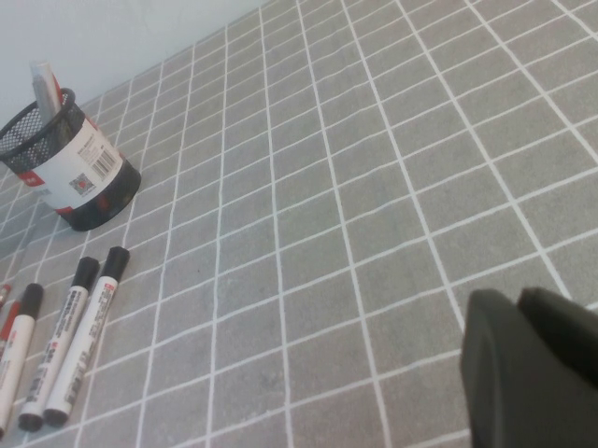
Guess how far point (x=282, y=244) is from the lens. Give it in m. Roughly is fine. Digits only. 0.38
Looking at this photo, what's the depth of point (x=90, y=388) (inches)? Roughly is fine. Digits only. 15
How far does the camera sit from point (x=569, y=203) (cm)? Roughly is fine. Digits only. 29
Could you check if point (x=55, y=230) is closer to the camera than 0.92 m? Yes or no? Yes
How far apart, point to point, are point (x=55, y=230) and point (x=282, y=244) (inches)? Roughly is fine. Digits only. 11
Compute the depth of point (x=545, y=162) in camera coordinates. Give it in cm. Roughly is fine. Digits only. 31
